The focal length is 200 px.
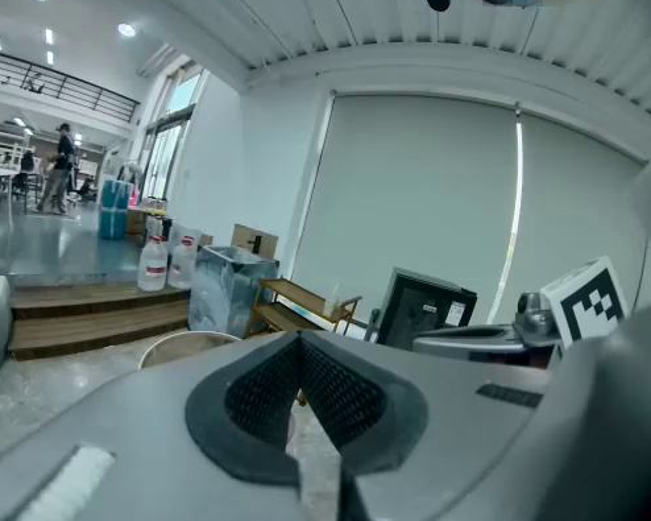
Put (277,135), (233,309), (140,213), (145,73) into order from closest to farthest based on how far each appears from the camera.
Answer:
(233,309)
(277,135)
(140,213)
(145,73)

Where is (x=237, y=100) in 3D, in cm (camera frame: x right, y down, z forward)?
(-105.5, -200.7, 187.5)

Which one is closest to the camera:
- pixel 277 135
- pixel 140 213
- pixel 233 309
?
pixel 233 309

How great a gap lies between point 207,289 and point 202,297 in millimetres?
109

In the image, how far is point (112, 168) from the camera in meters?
3.248

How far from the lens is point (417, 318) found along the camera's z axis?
0.904 metres

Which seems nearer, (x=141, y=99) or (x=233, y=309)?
(x=233, y=309)

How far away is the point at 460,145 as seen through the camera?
132.2cm

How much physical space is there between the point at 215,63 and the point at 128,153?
488.9 centimetres

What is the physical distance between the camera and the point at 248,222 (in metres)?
1.875

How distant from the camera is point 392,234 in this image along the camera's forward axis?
1599 mm

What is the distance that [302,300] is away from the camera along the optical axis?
4.455 ft

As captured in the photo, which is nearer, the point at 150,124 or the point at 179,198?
the point at 179,198

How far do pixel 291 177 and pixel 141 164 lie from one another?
5.112 meters

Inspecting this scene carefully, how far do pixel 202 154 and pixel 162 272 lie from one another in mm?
1687

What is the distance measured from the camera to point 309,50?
4.452 feet

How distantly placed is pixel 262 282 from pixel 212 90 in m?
3.042

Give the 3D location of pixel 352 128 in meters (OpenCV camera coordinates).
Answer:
(0.285, -1.211, 1.624)

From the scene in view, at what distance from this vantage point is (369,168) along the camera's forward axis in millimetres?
1609

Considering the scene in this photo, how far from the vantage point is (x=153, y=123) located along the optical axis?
128.79 inches

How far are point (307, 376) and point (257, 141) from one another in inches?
88.52

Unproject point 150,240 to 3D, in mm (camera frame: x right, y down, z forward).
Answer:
(-1629, -144, 1446)

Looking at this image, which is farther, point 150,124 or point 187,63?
point 150,124
